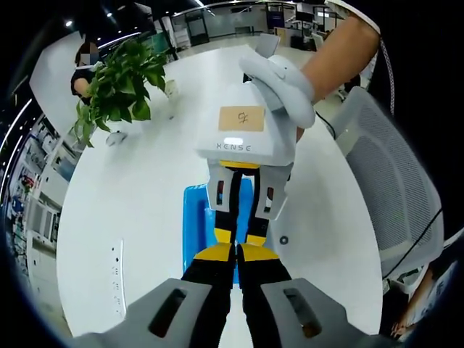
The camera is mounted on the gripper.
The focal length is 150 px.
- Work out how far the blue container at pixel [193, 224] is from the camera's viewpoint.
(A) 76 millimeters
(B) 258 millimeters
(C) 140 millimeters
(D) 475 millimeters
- (B) 258 millimeters
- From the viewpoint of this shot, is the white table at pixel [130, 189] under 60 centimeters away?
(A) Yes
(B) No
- (A) Yes
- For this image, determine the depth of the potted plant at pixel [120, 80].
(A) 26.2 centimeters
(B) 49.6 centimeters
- (A) 26.2 centimeters
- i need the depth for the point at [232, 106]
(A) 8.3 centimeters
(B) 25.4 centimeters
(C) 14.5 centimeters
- (A) 8.3 centimeters
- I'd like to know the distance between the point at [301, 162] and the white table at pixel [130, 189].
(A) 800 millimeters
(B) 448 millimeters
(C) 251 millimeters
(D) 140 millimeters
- (B) 448 millimeters
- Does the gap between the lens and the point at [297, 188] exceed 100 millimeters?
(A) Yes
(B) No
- (A) Yes
